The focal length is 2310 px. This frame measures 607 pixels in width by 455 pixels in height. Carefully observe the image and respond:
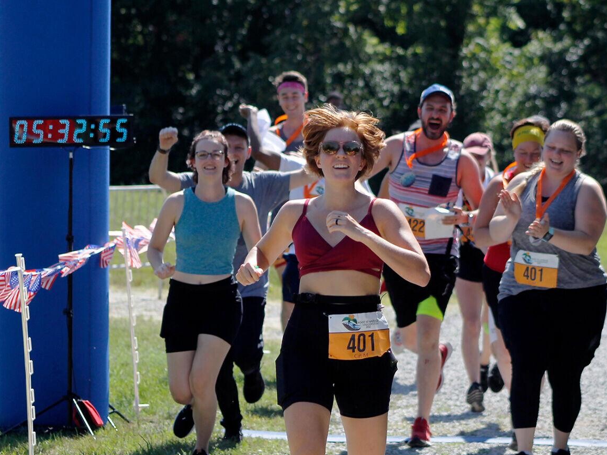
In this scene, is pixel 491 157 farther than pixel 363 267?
Yes

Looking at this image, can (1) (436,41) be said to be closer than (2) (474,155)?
No

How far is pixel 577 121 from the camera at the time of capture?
221 feet

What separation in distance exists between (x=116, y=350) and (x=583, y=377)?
4.37 metres

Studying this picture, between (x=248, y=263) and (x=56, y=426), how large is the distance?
6.28 m

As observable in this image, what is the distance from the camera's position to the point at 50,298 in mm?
15461

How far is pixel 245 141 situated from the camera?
15.6 metres

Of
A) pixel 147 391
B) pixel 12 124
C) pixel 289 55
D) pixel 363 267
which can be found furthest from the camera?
pixel 289 55

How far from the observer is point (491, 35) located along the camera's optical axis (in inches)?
2453

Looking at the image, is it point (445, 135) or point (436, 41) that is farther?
point (436, 41)

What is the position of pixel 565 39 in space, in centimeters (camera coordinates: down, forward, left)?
(-594, 7259, -826)

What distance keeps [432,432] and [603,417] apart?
6.37 ft

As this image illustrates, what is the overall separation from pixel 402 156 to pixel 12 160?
2.68 metres

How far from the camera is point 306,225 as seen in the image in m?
9.56

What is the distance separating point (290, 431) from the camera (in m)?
9.17

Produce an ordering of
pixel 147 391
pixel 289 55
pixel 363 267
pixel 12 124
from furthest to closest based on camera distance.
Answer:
pixel 289 55 > pixel 147 391 > pixel 12 124 > pixel 363 267

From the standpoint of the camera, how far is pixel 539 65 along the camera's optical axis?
7091 cm

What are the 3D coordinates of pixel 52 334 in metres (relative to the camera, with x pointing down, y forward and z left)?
(0.72, 15.43, 1.67)

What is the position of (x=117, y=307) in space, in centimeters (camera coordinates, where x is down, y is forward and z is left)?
(97, 2796, 225)

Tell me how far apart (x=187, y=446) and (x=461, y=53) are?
4836 cm

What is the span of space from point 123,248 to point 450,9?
45.7m

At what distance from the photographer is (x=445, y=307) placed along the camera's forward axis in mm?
15654

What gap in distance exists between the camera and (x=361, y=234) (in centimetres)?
891
